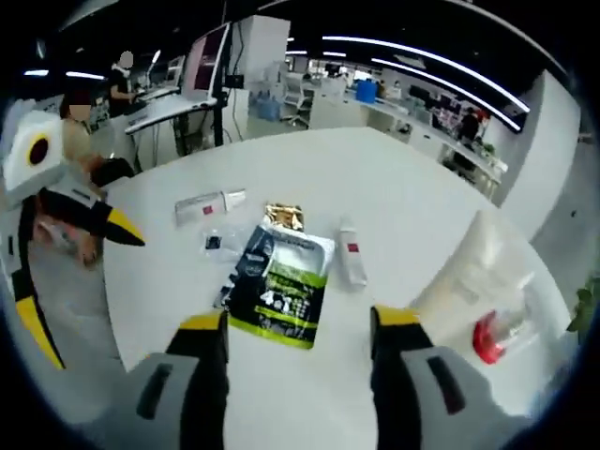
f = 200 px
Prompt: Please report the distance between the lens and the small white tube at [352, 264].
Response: 226 millimeters.

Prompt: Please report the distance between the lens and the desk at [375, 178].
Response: 465 millimeters.

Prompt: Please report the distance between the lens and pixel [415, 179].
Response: 519 millimeters.

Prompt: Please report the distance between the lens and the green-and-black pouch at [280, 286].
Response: 221 millimeters.

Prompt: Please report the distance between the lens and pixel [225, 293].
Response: 203 millimeters.

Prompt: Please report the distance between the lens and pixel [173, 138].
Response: 1368 millimeters.

